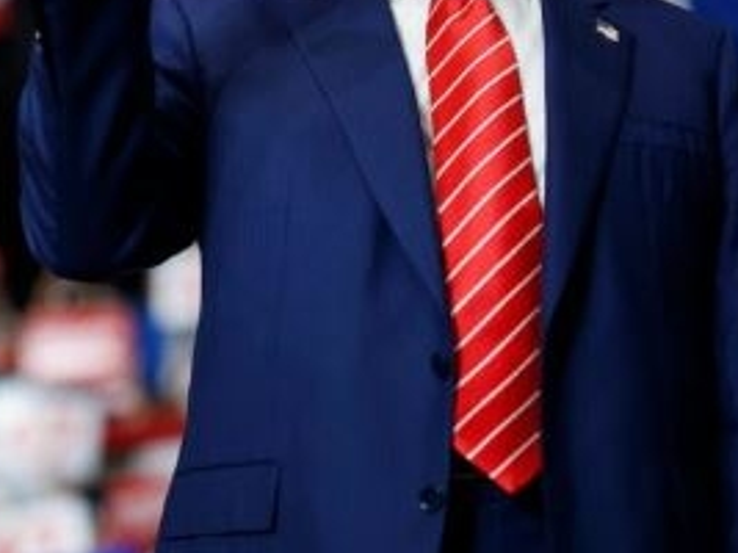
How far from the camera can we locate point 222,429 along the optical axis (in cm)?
148

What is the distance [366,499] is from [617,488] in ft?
0.52

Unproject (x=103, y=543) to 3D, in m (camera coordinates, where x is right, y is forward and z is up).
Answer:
(-0.81, 6.93, -0.82)

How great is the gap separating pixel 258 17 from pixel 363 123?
0.16 meters

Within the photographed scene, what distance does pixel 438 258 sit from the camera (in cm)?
145

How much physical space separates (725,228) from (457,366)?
267 millimetres

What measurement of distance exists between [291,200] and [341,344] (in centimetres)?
11

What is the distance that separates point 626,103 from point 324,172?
218mm

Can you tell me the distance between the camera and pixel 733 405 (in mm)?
1546

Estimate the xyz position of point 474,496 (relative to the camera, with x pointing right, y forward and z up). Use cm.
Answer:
(6, 142, -14)

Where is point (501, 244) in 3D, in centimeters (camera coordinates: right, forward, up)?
(8, 147, 2)

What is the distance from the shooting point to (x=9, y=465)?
6.94m

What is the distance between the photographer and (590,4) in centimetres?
164

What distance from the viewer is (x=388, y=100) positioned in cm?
150

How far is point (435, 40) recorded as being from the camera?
1.54 metres

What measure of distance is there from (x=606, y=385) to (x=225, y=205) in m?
0.28

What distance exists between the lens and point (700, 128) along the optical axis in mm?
1606

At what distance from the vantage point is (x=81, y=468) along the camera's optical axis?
7060mm
